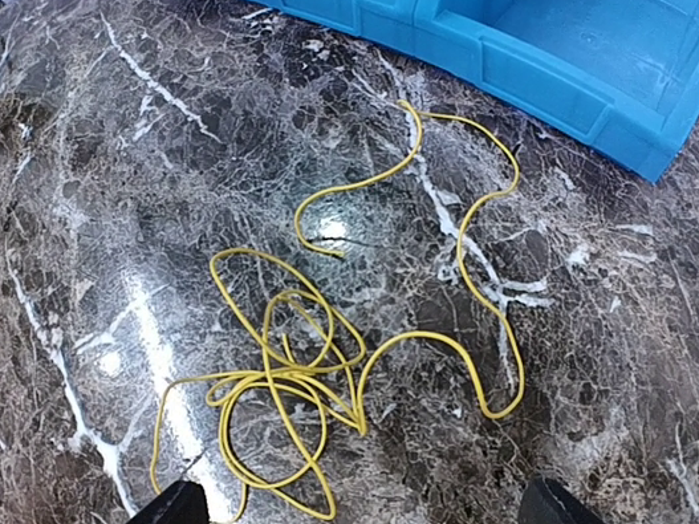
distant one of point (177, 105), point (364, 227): point (177, 105)
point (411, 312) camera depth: 213 mm
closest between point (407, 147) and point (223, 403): point (223, 403)
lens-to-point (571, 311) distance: 201 mm
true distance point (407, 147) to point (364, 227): 55 mm
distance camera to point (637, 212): 215 mm
